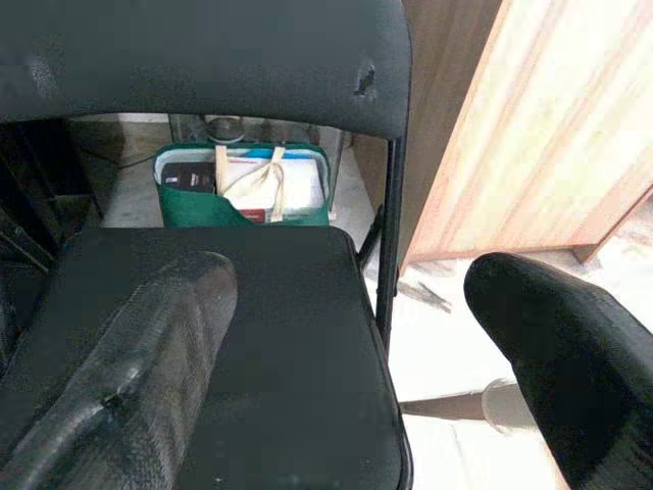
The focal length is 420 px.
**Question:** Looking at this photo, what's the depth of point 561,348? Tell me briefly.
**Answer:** The z-distance from the camera to point 561,348 is 7.2 cm.

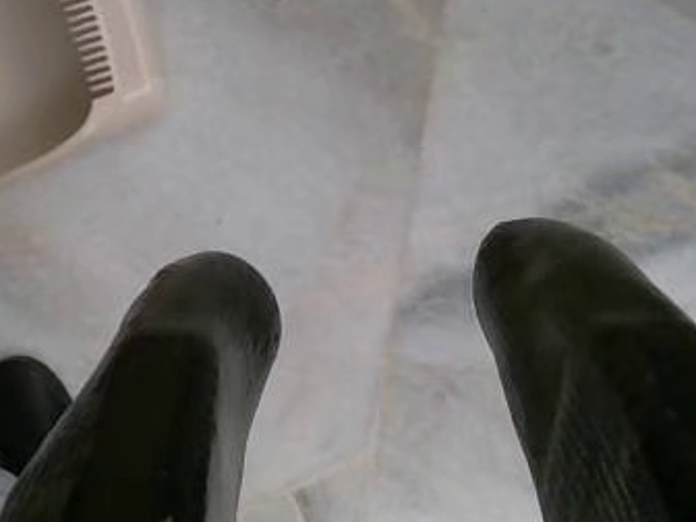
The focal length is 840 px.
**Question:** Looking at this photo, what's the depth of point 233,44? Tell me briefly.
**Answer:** The z-distance from the camera to point 233,44 is 63.2 cm.

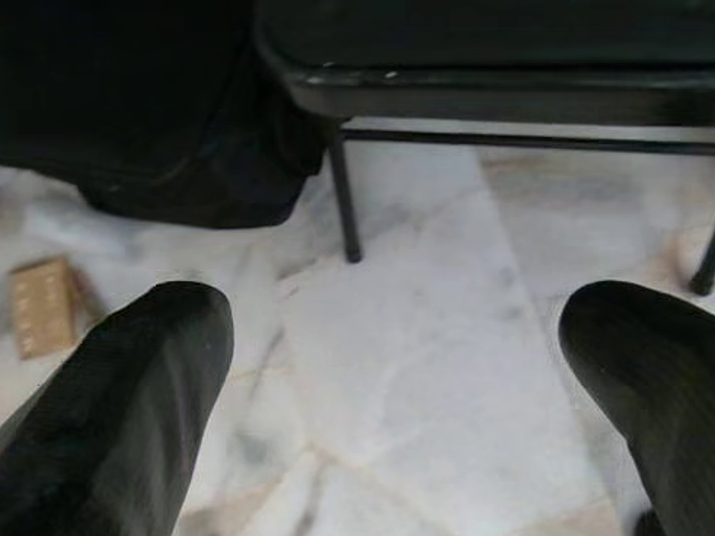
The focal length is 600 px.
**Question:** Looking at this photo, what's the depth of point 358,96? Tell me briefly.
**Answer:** The z-distance from the camera to point 358,96 is 36.9 cm.

